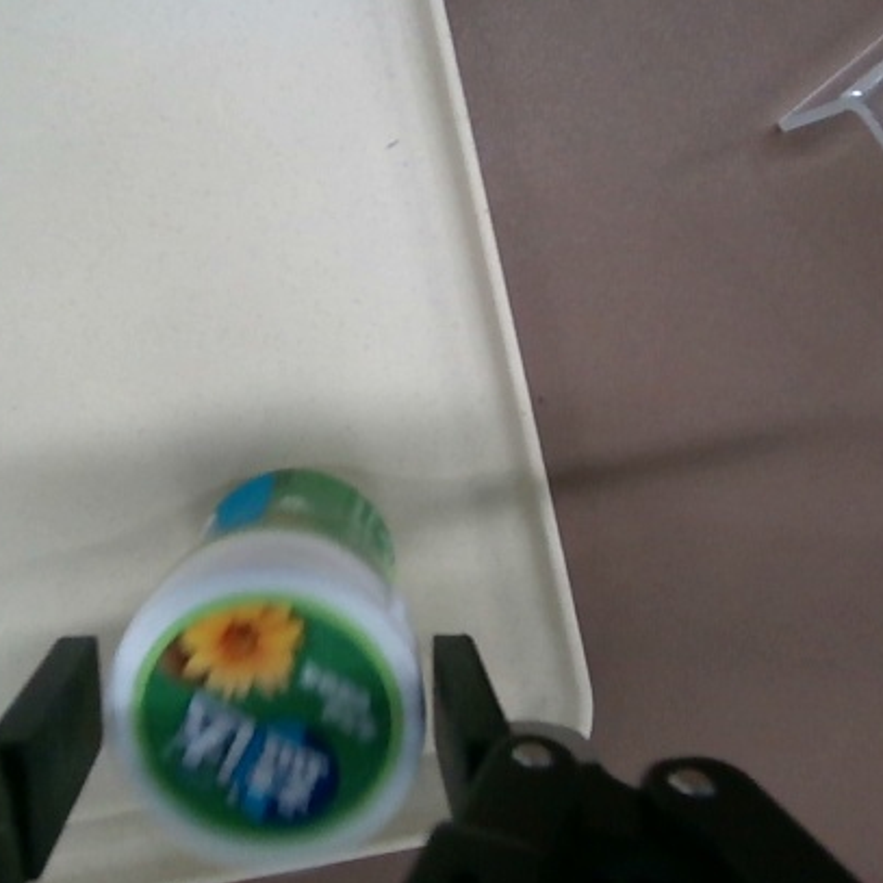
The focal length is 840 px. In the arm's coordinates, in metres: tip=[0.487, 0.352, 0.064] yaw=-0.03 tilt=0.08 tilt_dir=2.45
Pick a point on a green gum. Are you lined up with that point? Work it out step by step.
Green gum: at (270, 712)
Going straight down, the gripper lands at: (271, 663)
Error right in the picture ≈ 0.003 m
Error up in the picture ≈ 0.002 m
Picture right, in the arm's axes = (cos(yaw), sin(yaw)) = (cos(-0.03), sin(-0.03)) = (1.000, -0.030)
Picture up, in the arm's axes = (-sin(yaw), cos(yaw)) = (0.030, 1.000)
Move = error right * picture right + error up * picture up = 0.003 * (1.000, -0.030) + 0.002 * (0.030, 1.000) = (0.003, 0.002) m
Goal = tip + move = (0.487, 0.352) + (0.003, 0.002) = (0.490, 0.354) m
Length of the move = sqrt(0.003^2 + 0.002^2) = 0.004 m
Lined up (within 0.02 m)? 0.004 < 0.02, so yes
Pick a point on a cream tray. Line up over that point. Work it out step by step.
Cream tray: at (55, 178)
Going straight down, the gripper lands at: (271, 663)
Error right in the picture ≈ -0.063 m
Error up in the picture ≈ 0.101 m
Picture right, in the arm's axes = (cos(yaw), sin(yaw)) = (cos(-0.03), sin(-0.03)) = (1.000, -0.030)
Picture up, in the arm's axes = (-sin(yaw), cos(yaw)) = (0.030, 1.000)
Move = error right * picture right + error up * picture up = -0.063 * (1.000, -0.030) + 0.101 * (0.030, 1.000) = (-0.060, 0.103) m
Goal = tip + move = (0.487, 0.352) + (-0.060, 0.103) = (0.427, 0.455) m
Length of the move = sqrt((-0.060)^2 + 0.103^2) = 0.119 m
Lined up before moving (within 0.02 m)? 0.119 >= 0.02, so no
